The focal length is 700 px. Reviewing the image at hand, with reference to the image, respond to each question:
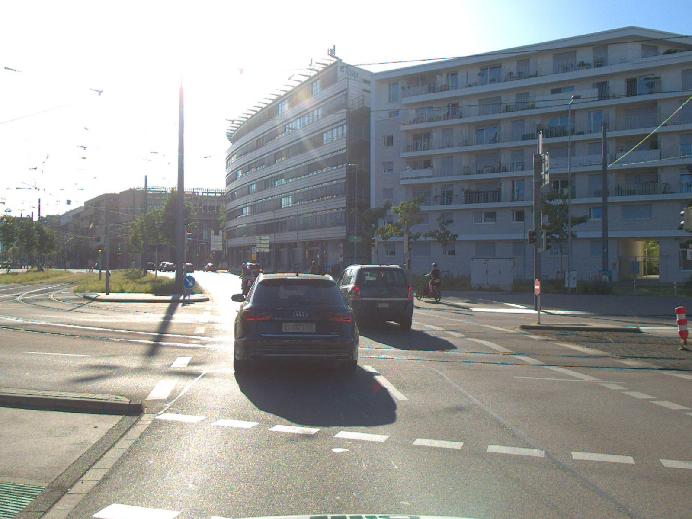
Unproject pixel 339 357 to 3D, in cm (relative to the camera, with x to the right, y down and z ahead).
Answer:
(-9, 126, 936)

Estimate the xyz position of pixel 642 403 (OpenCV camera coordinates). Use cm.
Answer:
(357, 165, 851)

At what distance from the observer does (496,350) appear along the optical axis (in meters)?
14.1

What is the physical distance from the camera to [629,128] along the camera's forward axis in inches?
2498

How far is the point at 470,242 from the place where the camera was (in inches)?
2809

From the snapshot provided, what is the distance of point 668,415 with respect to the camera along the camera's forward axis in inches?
307

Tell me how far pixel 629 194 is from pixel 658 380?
55.6 metres

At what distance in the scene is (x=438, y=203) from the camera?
72771 mm

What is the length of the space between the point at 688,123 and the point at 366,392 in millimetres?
59829

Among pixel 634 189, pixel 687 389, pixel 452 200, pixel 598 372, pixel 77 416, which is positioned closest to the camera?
pixel 77 416

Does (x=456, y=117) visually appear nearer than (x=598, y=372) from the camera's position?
No

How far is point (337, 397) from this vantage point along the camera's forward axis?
28.4 feet

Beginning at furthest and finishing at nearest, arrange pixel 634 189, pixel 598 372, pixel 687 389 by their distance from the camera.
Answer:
pixel 634 189
pixel 598 372
pixel 687 389

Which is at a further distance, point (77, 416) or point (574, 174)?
point (574, 174)

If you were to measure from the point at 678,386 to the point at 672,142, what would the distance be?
56734 mm

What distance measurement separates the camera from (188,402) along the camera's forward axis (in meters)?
8.08

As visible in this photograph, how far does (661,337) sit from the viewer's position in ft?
54.9

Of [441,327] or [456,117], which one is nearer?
[441,327]

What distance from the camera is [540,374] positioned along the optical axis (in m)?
10.7

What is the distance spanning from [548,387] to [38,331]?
13.2m

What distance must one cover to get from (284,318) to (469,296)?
97.3 ft

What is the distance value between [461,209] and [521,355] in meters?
58.4

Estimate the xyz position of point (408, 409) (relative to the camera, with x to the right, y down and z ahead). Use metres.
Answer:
(0.71, 1.62, 7.96)
